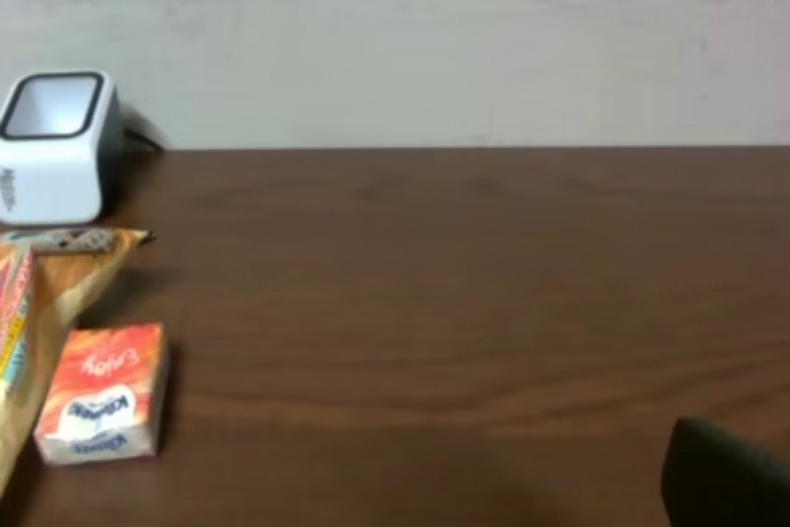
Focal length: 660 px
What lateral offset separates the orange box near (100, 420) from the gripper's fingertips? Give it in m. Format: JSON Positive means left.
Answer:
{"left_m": 0.098}
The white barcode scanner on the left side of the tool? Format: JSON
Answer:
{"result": true}
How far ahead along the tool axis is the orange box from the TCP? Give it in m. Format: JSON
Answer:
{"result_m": 0.163}
